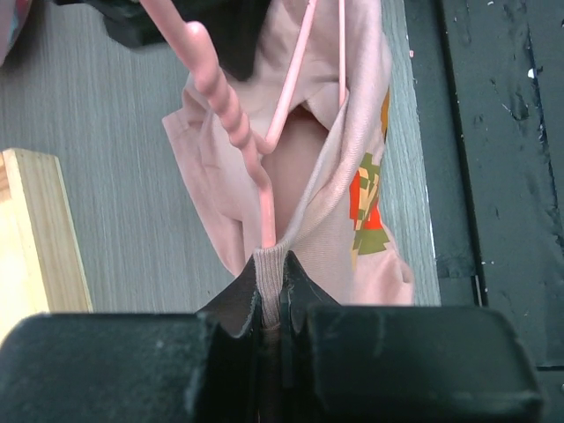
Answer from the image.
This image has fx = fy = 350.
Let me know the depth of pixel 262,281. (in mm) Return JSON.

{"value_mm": 104}

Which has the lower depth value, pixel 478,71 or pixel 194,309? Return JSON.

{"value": "pixel 478,71"}

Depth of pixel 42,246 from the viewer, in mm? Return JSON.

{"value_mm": 342}

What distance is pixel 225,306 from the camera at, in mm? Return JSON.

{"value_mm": 86}

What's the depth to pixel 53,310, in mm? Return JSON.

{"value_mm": 332}

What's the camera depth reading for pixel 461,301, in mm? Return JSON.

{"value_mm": 293}

